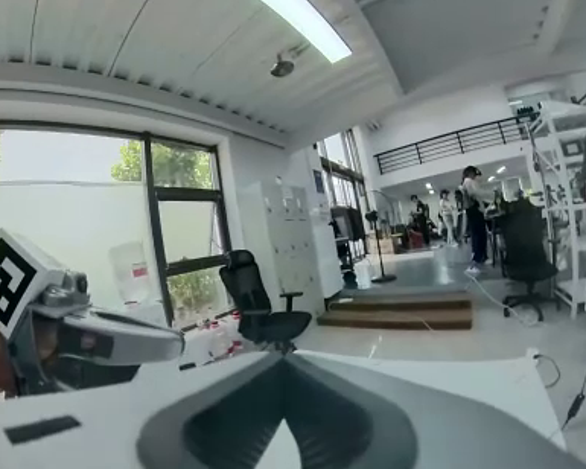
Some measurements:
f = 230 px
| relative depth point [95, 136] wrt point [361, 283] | -6 ft |
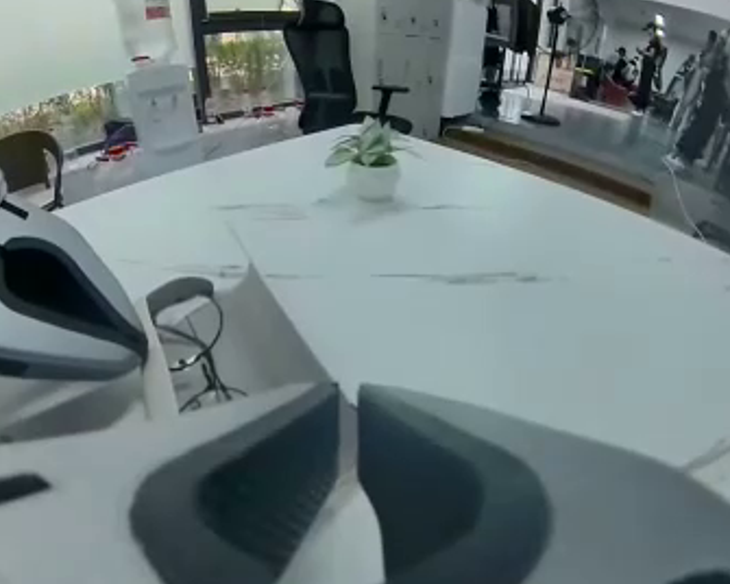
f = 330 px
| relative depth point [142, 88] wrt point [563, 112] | -7 ft |
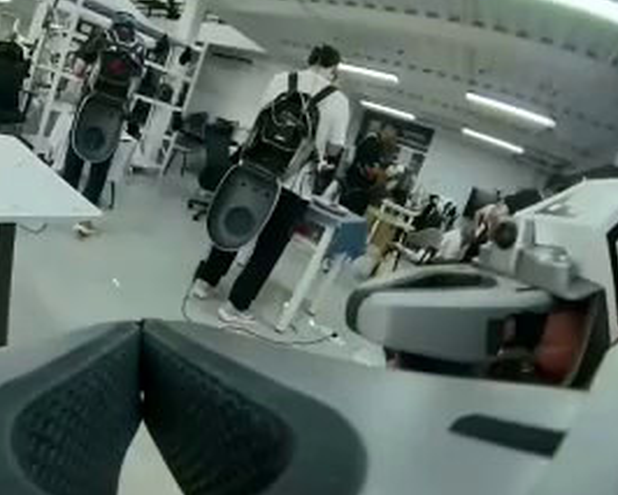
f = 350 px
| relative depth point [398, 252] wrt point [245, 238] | 10 ft |
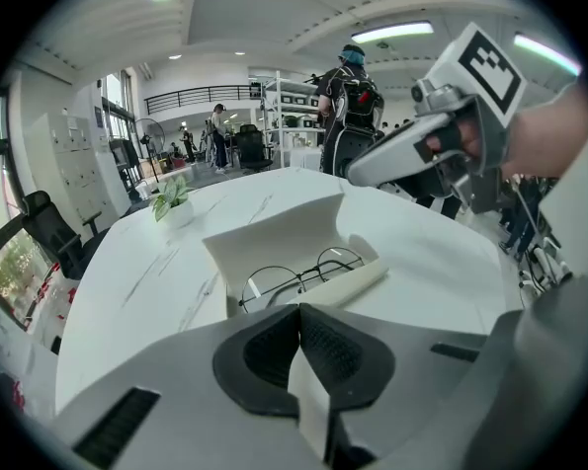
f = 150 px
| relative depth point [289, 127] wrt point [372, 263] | 7 ft |
